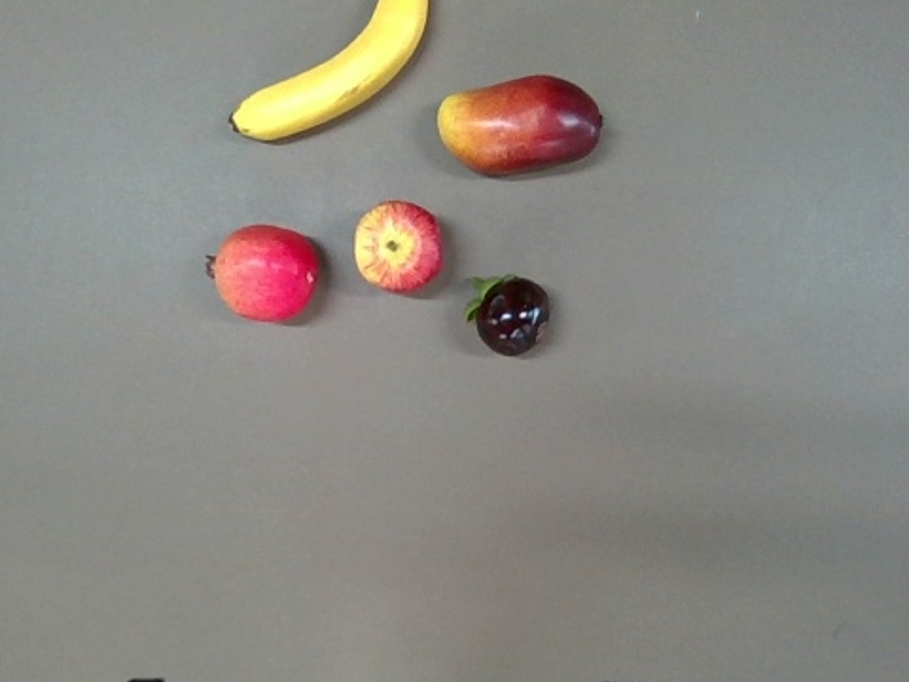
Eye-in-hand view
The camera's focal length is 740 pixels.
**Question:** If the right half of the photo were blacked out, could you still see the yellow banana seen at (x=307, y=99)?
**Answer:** yes

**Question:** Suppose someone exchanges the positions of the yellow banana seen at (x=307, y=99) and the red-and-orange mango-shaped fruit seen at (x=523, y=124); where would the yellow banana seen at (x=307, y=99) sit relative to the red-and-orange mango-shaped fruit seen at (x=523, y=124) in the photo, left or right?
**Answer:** right

